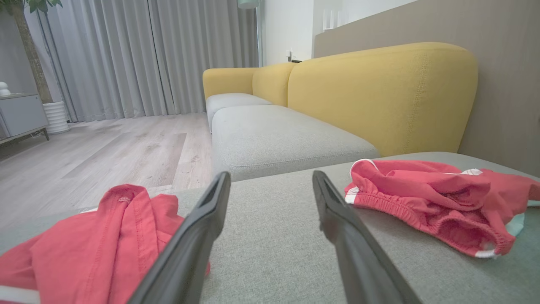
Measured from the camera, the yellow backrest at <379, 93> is 0.763 m away.
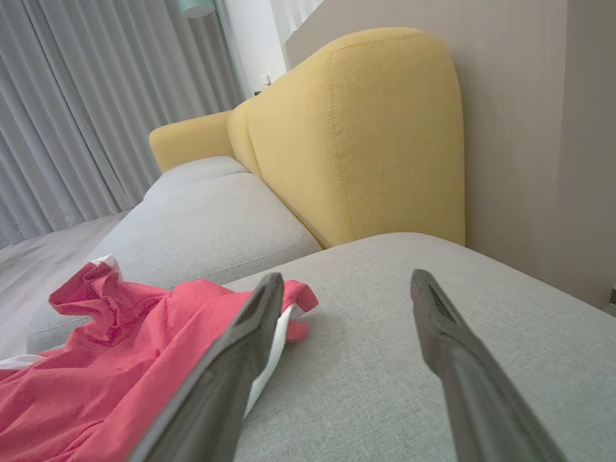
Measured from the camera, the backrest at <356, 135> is 0.565 m away.
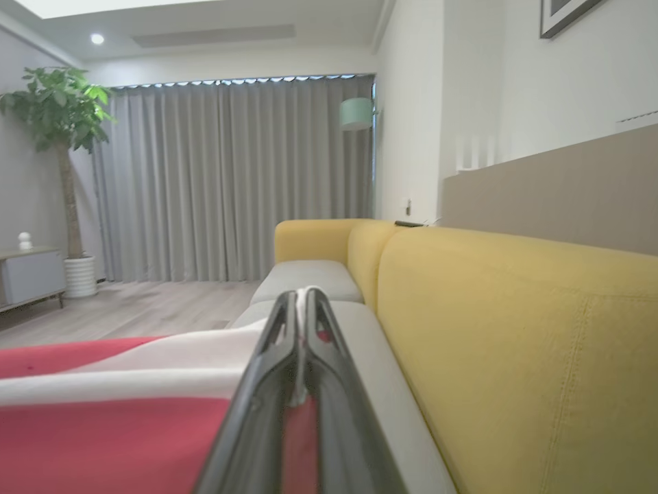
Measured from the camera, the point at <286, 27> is 3.057 m away.
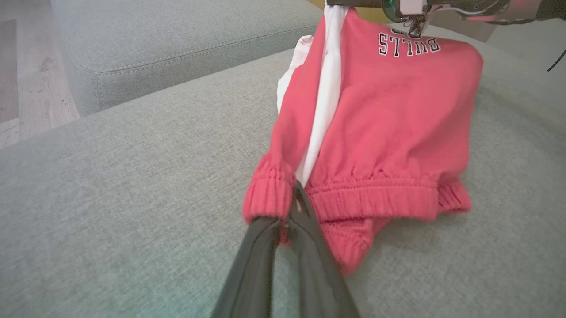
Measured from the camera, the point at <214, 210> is 0.122 m away.
